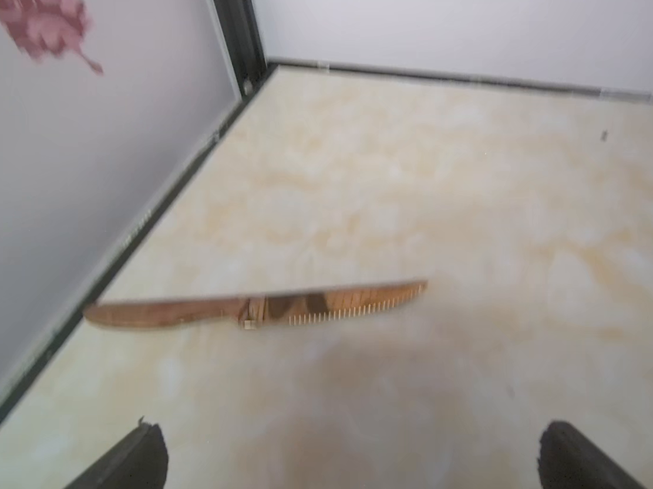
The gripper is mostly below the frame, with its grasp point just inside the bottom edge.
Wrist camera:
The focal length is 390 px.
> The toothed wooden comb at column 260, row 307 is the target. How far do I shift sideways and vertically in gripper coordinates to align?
left: 51 mm, down: 65 mm
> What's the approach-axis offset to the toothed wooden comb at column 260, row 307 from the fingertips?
137 mm
